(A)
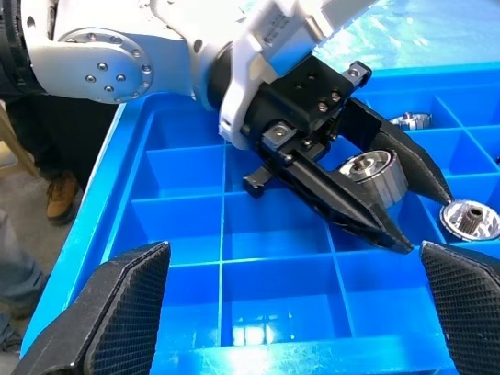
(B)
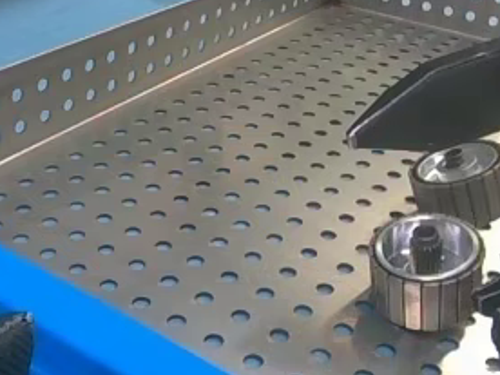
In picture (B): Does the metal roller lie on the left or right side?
Right
